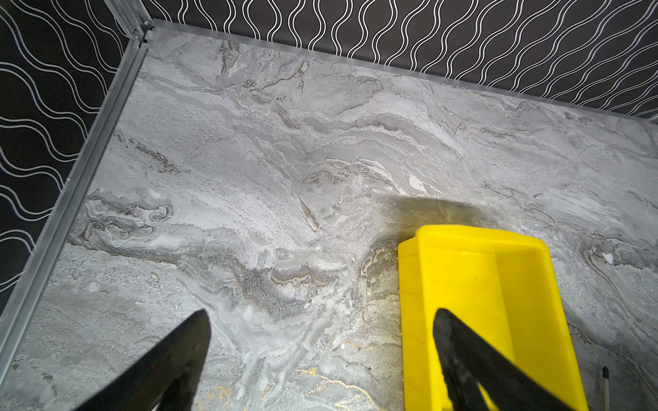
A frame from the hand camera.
Q1. Could you check if the spot at [418, 238] is closer to the camera than 0.1 metres?
A) Yes
B) No
A1. B

Q2. Who's closer to the camera, the spot at [317, 89] or the spot at [99, 329]?
A) the spot at [317, 89]
B) the spot at [99, 329]
A2. B

Q3. Work out how far the spot at [396, 347] is from the camera's viewpoint.
A) 0.475 metres
B) 0.296 metres
A3. B

Q4. Camera distance of the spot at [555, 210]?
A) 0.410 metres
B) 0.191 metres
A4. A

